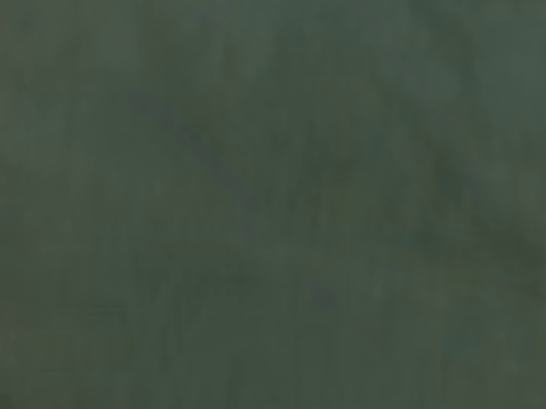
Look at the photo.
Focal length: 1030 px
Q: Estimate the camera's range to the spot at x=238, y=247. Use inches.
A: 10.1 inches
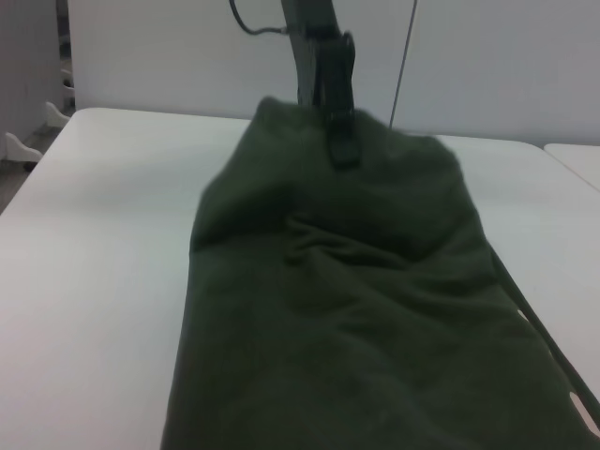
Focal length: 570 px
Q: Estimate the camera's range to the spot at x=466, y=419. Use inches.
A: 11.7 inches
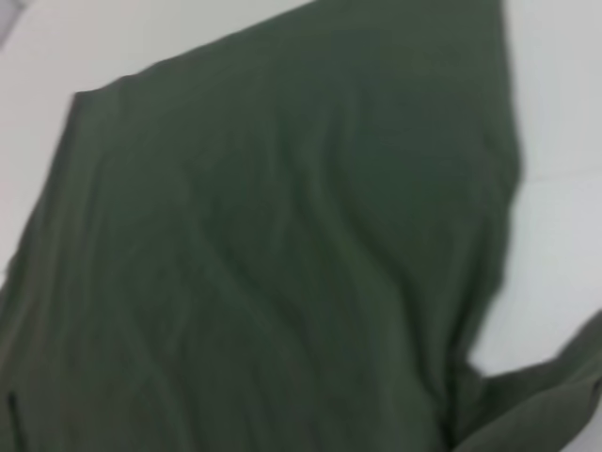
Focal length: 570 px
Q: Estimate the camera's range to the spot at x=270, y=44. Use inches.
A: 24.0 inches
